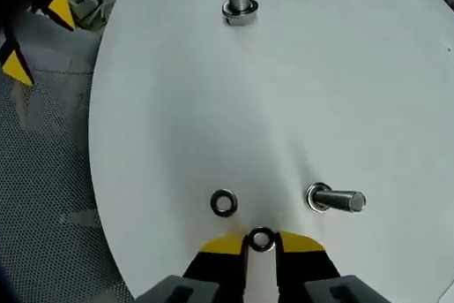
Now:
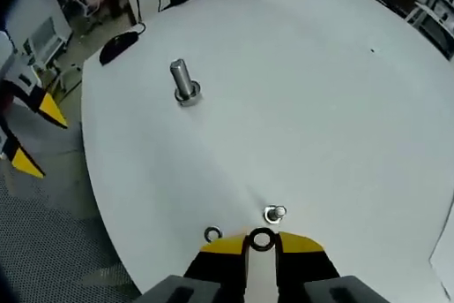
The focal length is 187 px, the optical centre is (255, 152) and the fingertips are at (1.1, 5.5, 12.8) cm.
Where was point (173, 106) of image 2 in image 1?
[218, 23]
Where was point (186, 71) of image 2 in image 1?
out of view
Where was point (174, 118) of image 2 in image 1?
[217, 37]
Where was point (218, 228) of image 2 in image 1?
[231, 193]
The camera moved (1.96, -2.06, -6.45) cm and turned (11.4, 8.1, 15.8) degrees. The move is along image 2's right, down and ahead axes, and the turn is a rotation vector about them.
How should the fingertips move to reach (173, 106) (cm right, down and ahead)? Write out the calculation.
In image 1: (218, 23)
Lens distortion: too large to triangulate
Estimated depth ≈ 24.2 cm
Right of the camera ≈ -11.7 cm
Down from the camera ≈ -6.6 cm
Offset = (right, down, depth) - fingertips = (-11.7, -6.6, 24.2) - (1.1, 5.5, 12.8) = (-12.8, -12.1, 11.4) cm
Between the fingers? no
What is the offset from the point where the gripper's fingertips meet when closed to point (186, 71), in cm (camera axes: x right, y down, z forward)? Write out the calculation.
In image 1: out of view, so can't triangulate
Estimated depth ≈ 19.8 cm
Right of the camera ≈ -8.2 cm
Down from the camera ≈ -9.8 cm
Offset = (right, down, depth) - fingertips = (-8.2, -9.8, 19.8) - (1.1, 5.5, 12.8) = (-9.3, -15.3, 7.0) cm
Between the fingers? no
